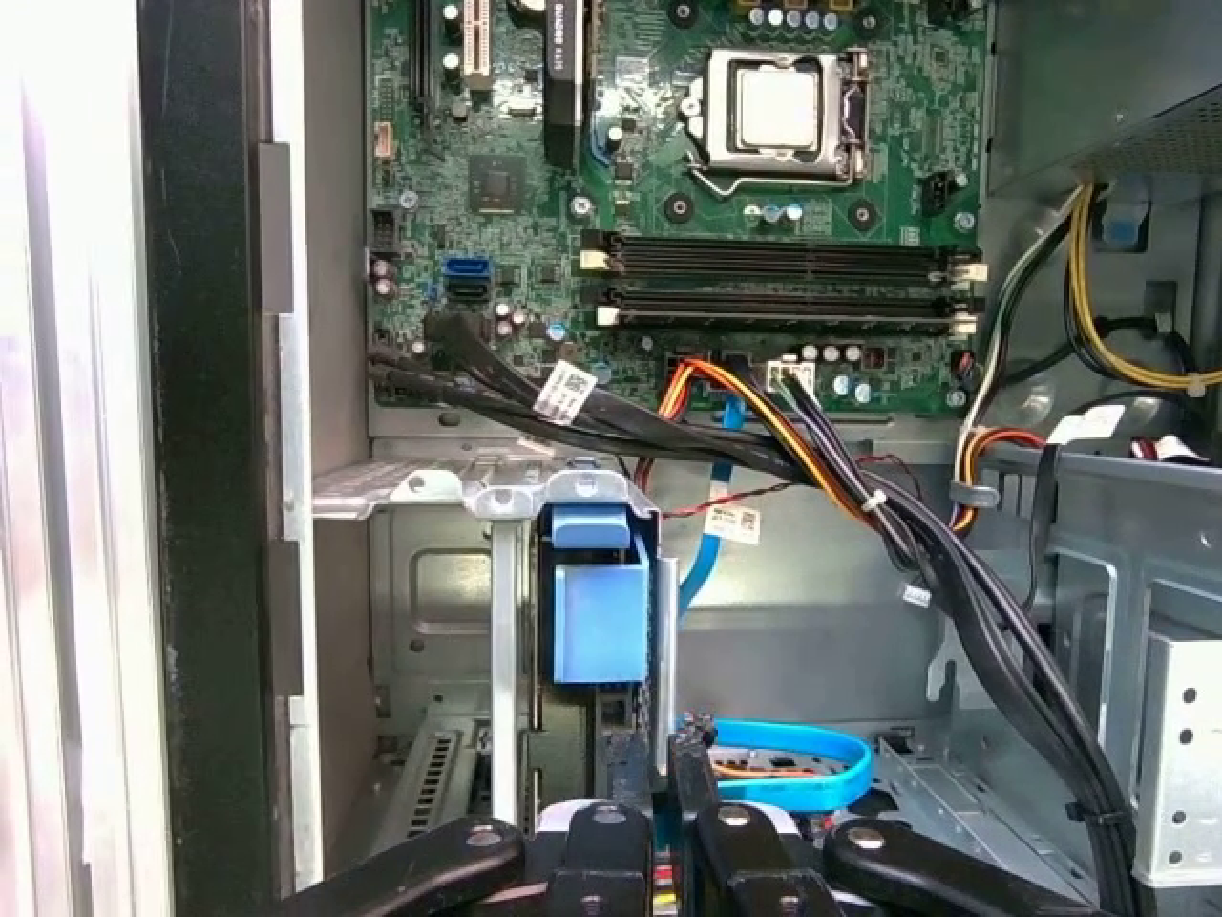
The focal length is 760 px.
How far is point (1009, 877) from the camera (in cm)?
9.8
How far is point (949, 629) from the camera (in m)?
0.273
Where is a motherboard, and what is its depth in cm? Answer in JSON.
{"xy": [638, 186], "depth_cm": 29.5}
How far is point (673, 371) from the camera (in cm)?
27.3
